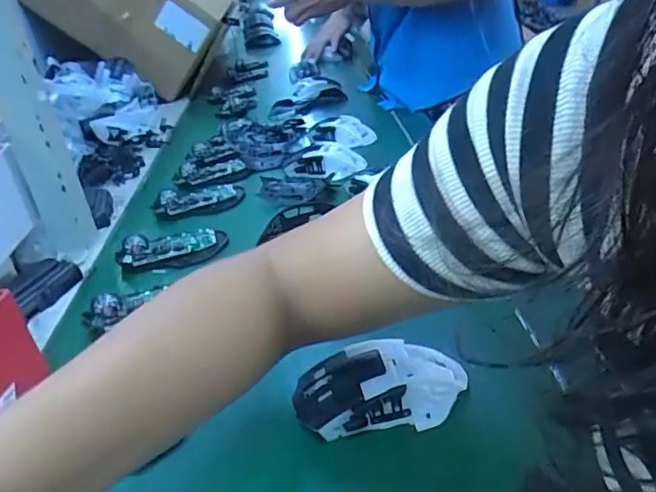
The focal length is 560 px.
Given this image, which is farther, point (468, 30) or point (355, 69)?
point (355, 69)

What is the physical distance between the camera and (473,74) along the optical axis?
0.95 meters

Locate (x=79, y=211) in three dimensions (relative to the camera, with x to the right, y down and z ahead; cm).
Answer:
(-28.2, -3.9, 63.7)

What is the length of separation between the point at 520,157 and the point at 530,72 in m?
0.04

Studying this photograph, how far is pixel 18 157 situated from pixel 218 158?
311 mm

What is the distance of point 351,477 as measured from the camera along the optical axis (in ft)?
1.16

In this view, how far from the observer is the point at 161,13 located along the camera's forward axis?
43.14 inches

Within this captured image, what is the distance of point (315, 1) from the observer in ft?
2.90

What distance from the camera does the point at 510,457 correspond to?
333 millimetres

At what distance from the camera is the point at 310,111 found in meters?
1.02

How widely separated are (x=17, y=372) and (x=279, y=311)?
8.69 inches

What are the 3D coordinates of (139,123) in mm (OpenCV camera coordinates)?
(-340, -221, 1010)

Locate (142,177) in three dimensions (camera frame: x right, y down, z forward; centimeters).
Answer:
(-27.5, -10.1, 83.2)

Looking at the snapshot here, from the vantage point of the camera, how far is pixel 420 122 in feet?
3.08

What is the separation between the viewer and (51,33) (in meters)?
1.14

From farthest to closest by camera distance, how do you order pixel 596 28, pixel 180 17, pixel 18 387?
1. pixel 180 17
2. pixel 18 387
3. pixel 596 28

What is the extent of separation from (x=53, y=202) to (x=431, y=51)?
61.7 centimetres

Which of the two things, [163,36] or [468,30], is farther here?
[163,36]

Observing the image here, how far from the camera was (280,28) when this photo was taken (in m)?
1.97

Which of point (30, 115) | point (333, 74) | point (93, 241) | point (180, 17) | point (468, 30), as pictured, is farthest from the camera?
point (333, 74)

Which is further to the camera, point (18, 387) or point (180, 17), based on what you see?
point (180, 17)

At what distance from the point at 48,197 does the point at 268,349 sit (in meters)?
0.41

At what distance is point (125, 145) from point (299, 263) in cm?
73.5
